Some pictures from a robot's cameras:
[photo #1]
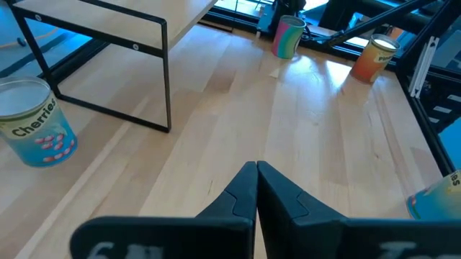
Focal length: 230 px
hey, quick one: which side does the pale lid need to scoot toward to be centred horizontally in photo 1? right
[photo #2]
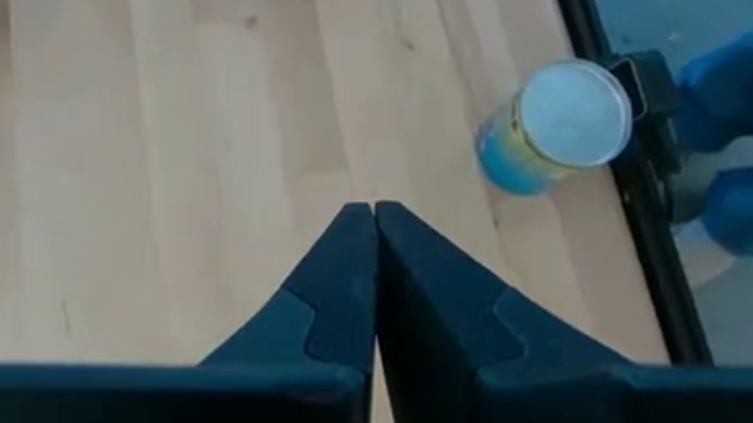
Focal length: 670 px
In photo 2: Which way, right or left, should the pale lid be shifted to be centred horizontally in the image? left
